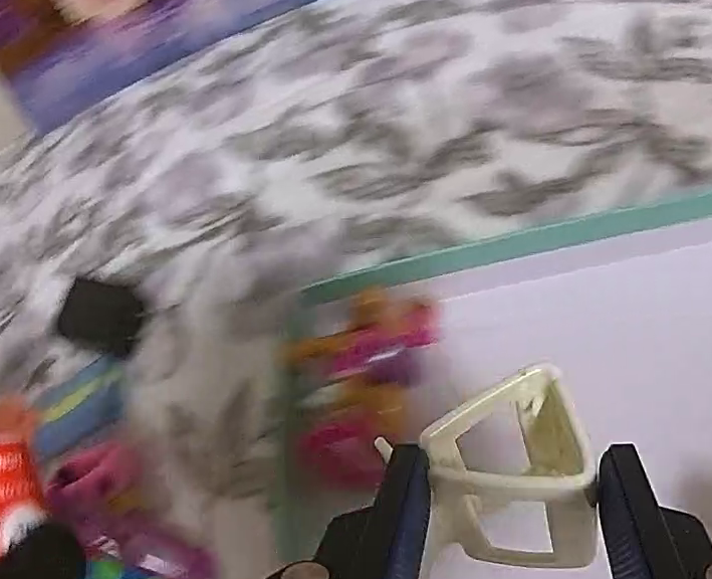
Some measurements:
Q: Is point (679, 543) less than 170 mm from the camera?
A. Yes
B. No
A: A.
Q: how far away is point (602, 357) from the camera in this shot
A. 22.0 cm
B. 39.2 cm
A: A.
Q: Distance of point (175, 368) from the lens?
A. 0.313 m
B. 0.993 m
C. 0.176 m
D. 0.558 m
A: A.
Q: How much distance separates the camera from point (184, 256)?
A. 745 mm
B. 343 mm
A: B.
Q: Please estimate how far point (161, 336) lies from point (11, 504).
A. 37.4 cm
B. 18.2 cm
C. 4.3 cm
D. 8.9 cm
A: B.
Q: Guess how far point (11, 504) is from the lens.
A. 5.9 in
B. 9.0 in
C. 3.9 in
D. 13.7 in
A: A.
